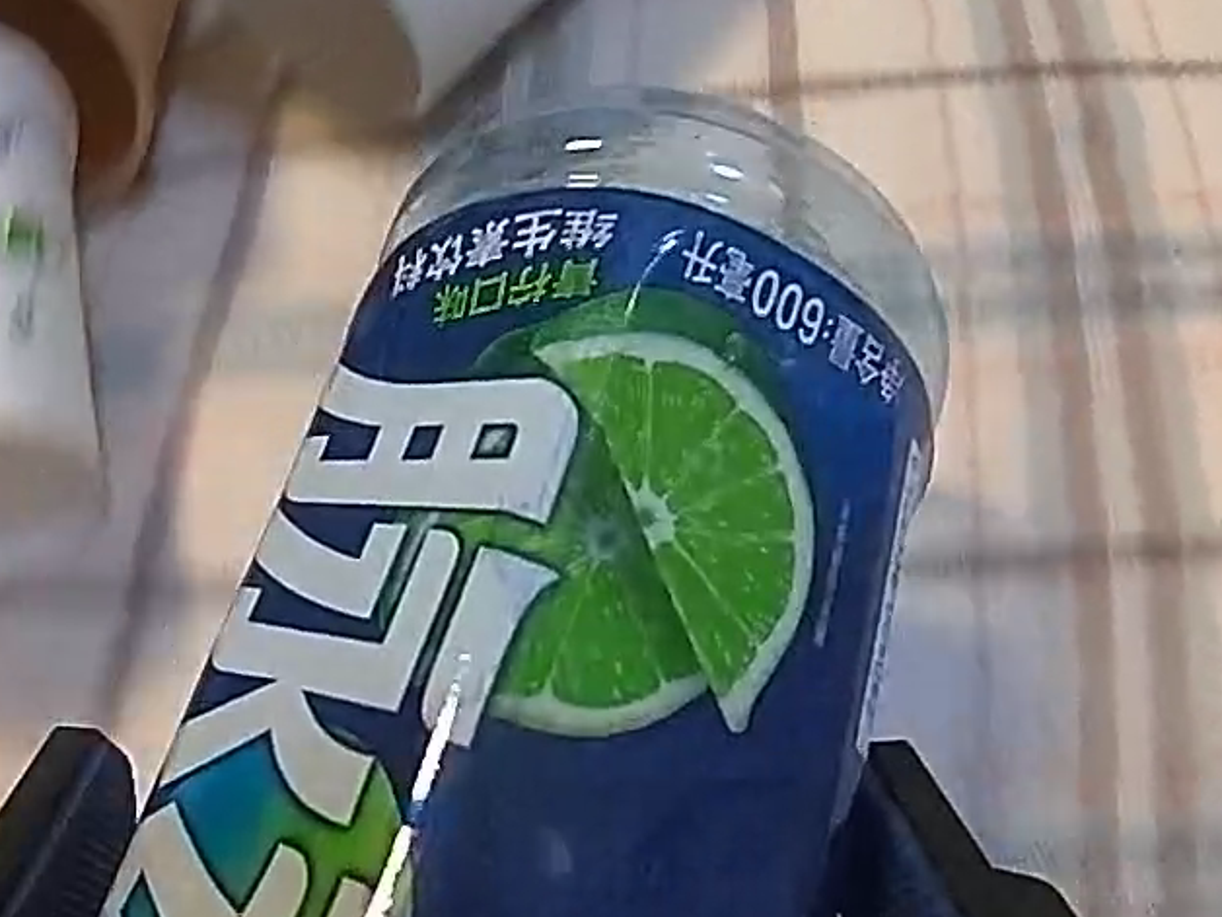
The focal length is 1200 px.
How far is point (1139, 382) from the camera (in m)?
0.16
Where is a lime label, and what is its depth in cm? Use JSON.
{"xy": [565, 688], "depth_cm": 9.0}
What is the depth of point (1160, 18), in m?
0.19
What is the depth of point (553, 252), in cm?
10.8
